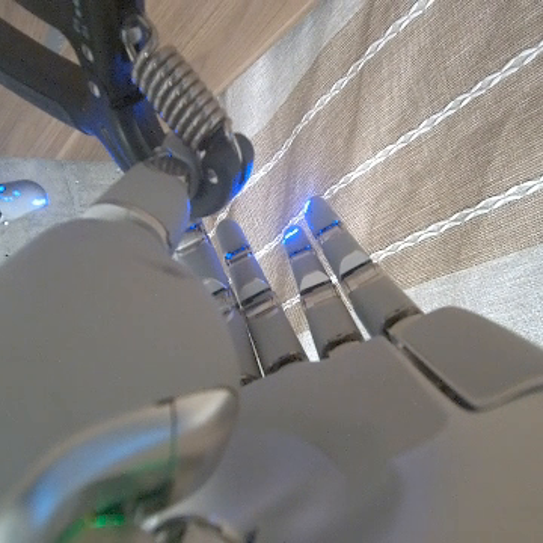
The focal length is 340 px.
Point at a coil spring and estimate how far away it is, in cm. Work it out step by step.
Location: (180, 97)
Edges: (149, 102), (192, 68)
Apparent size = sqrt((192 - 149)^2 + (102 - 68)^2) = 55 px
True size ≈ 1.5 cm
Depth = focal length * true size / apparent size = 340 * 1.5 / 55 = 9.3 cm
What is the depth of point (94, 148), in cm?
63.6
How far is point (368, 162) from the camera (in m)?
0.439
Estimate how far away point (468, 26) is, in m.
0.344
